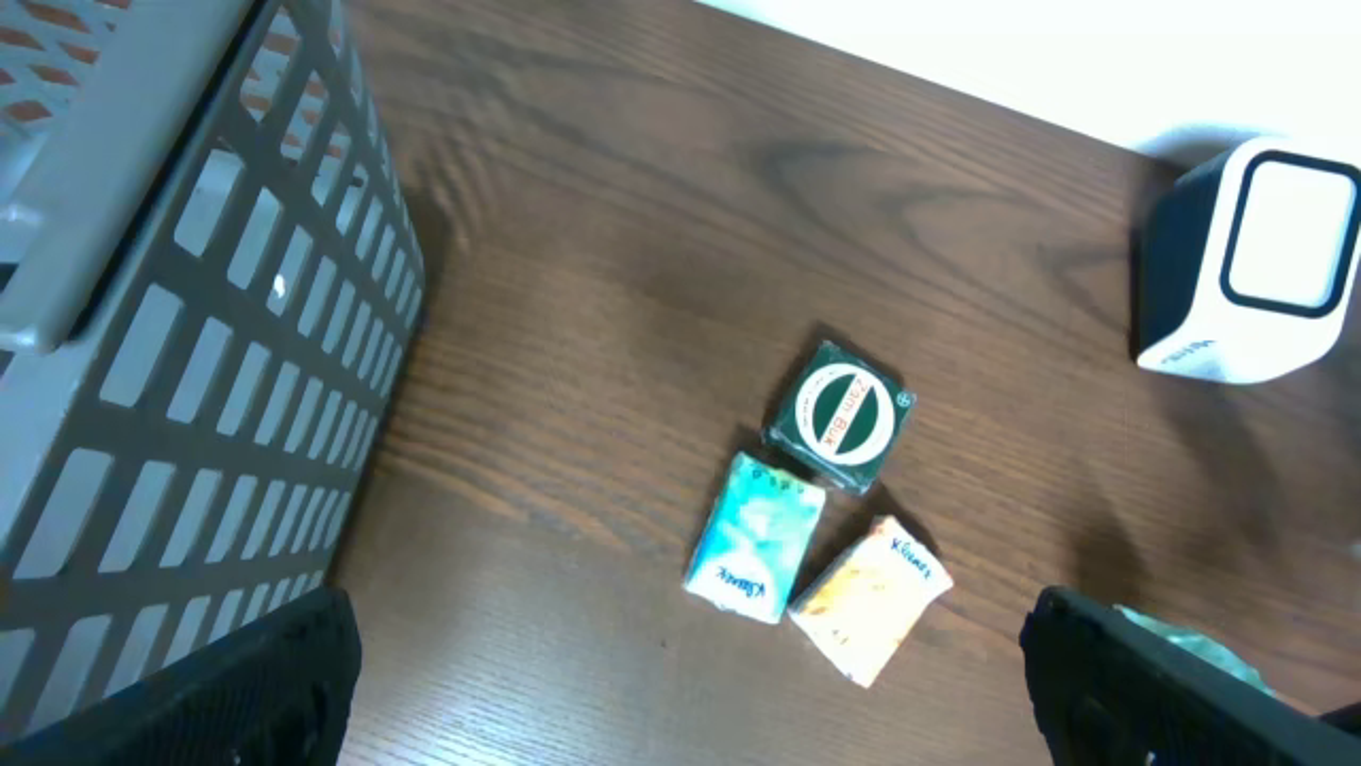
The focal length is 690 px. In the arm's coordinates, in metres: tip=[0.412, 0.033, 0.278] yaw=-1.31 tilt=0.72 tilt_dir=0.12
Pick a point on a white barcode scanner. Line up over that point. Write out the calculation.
White barcode scanner: at (1249, 232)
Where the gripper would land: (615, 581)
Error right in the image ≈ 0.332 m
Error up in the image ≈ 0.186 m
Image right, in the arm's axes = (cos(yaw), sin(yaw)) = (cos(-1.31), sin(-1.31)) = (0.258, -0.966)
Image up, in the arm's axes = (-sin(yaw), cos(yaw)) = (0.966, 0.258)
Move = error right · image right + error up · image up = 0.332 · (0.258, -0.966) + 0.186 · (0.966, 0.258) = (0.265, -0.273) m
Target = tip + move = (0.412, 0.033) + (0.265, -0.273) = (0.677, -0.240) m
Distance to move = √(0.265² + (-0.273)²) = 0.380 m
Lined up to begin with (within 0.02 m)? 0.380 ≥ 0.02, so no
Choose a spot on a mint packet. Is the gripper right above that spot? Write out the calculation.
Mint packet: at (768, 507)
Where the gripper would land: (615, 581)
Error right in the image ≈ 0.075 m
Error up in the image ≈ 0.038 m
Image right, in the arm's axes = (cos(yaw), sin(yaw)) = (cos(-1.31), sin(-1.31)) = (0.258, -0.966)
Image up, in the arm's axes = (-sin(yaw), cos(yaw)) = (0.966, 0.258)
Move = error right · image right + error up · image up = 0.075 · (0.258, -0.966) + 0.038 · (0.966, 0.258) = (0.056, -0.063) m
Target = tip + move = (0.412, 0.033) + (0.056, -0.063) = (0.468, -0.030) m
Distance to move = √(0.056² + (-0.063)²) = 0.084 m
Lined up (within 0.02 m)? 0.084 ≥ 0.02, so no
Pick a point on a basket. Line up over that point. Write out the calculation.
Basket: at (215, 264)
Where the gripper would land: (615, 581)
Error right in the image ≈ -0.106 m
Error up in the image ≈ 0.077 m
Image right, in the arm's axes = (cos(yaw), sin(yaw)) = (cos(-1.31), sin(-1.31)) = (0.258, -0.966)
Image up, in the arm's axes = (-sin(yaw), cos(yaw)) = (0.966, 0.258)
Move = error right · image right + error up · image up = -0.106 · (0.258, -0.966) + 0.077 · (0.966, 0.258) = (0.047, 0.122) m
Target = tip + move = (0.412, 0.033) + (0.047, 0.122) = (0.459, 0.155) m
Distance to move = √(0.047² + 0.122²) = 0.131 m
Lined up to begin with (within 0.02 m)? 0.131 ≥ 0.02, so no
